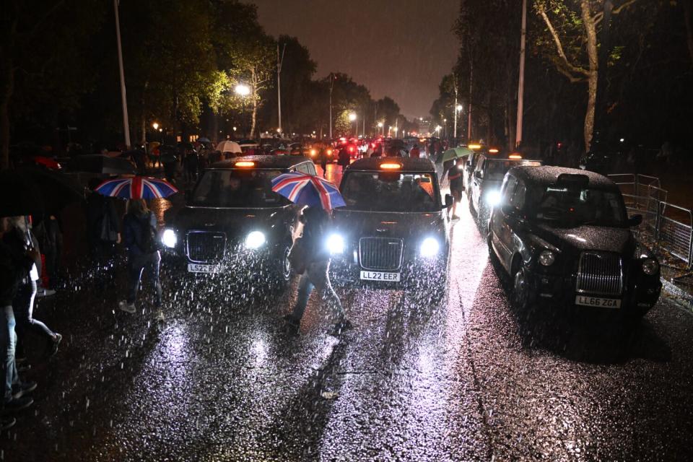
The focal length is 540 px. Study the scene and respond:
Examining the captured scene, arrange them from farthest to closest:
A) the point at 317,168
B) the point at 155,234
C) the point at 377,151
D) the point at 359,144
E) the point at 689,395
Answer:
the point at 359,144 > the point at 317,168 > the point at 377,151 > the point at 155,234 > the point at 689,395

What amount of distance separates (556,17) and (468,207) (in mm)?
12752

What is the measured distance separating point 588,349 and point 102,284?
699 cm

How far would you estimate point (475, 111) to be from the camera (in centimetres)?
5853

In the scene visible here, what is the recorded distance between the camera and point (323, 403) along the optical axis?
16.2 feet

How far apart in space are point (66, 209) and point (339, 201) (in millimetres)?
15184

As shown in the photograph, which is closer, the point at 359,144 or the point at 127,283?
the point at 127,283

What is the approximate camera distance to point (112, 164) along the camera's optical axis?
796 cm

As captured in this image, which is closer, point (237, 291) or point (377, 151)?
point (237, 291)

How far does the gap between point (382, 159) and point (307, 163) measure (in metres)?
1.79

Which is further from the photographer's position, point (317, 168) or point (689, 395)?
point (317, 168)

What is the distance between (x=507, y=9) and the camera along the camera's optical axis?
1475 inches

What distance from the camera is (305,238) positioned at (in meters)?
6.60

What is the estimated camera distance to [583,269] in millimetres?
6805

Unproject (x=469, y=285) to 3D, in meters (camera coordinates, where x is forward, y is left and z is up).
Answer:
(8.98, -2.06, -0.91)

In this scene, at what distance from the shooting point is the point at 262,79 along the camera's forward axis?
62031mm

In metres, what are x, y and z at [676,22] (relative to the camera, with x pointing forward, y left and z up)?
(29.91, -18.42, 11.62)

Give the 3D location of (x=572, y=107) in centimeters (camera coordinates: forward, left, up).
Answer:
(4153, -1753, 954)

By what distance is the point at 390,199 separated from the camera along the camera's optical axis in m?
8.94

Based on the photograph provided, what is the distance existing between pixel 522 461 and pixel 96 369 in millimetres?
4242

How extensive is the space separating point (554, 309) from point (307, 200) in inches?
144

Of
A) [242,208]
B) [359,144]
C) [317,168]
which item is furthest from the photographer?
[359,144]

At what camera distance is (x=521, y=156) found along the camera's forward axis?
16.2m
